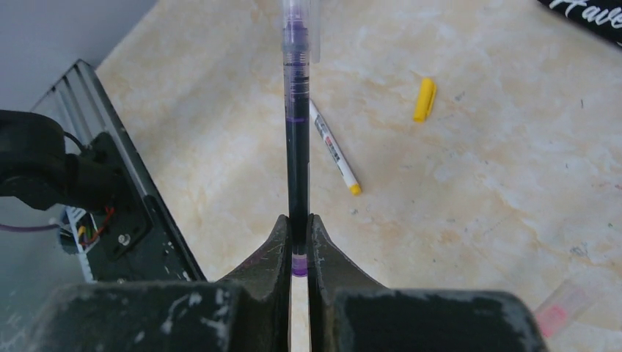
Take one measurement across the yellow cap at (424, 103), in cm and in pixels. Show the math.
Real span ≈ 4.3 cm
Edge pixels: (420, 122), (430, 79)
Span in the image = √((430 − 420)² + (122 − 79)²) = 44 px
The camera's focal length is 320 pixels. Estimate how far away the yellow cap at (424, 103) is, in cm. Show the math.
Depth = focal length × real span ÷ span in the image = 320 × 4.3 ÷ 44 = 31.3 cm
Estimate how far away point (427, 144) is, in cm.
29.2
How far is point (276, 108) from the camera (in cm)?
37.1
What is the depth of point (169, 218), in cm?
39.2
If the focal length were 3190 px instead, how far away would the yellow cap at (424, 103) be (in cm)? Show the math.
Depth = focal length × real span ÷ span in the image = 3190 × 4.3 ÷ 44 = 311.8 cm
